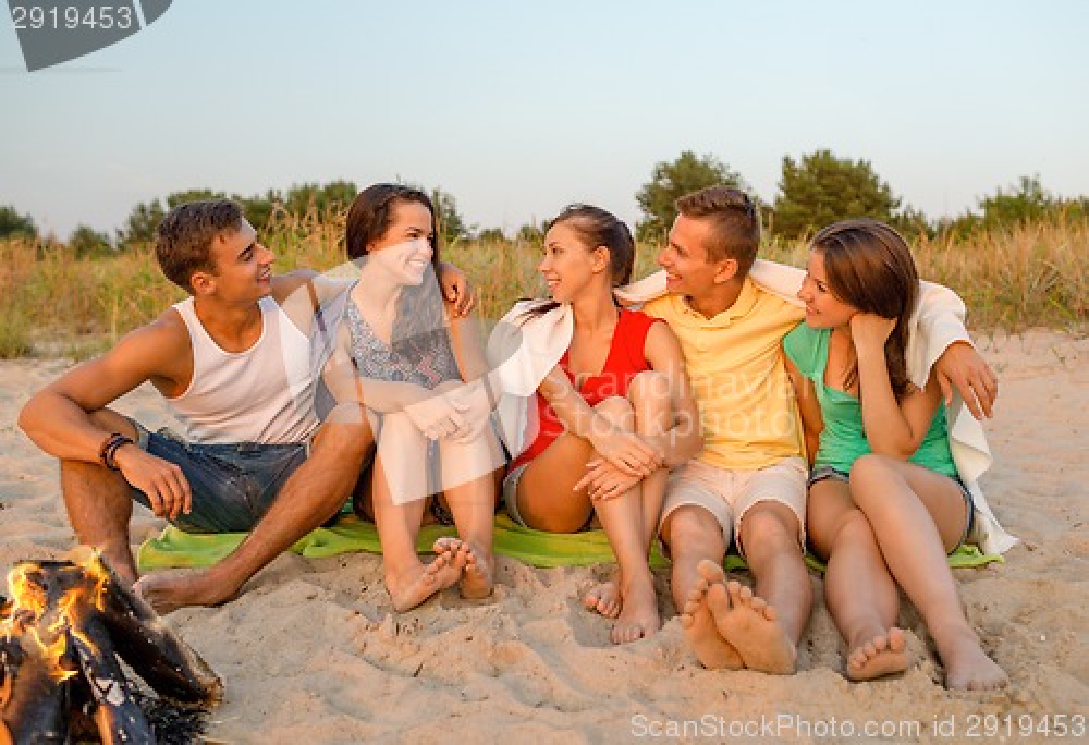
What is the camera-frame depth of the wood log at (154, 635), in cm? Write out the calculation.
Edge pixels: (90, 571), (218, 701)
Physical size across the line of sight ~ 39.7 cm
Size in the image = sqrt((218 - 90)**2 + (701 - 571)**2) = 182 px
Focal length ~ 1100 px
Depth = focal length * physical size / size in the image = 1100 * 39.7 / 182 = 239.9 cm
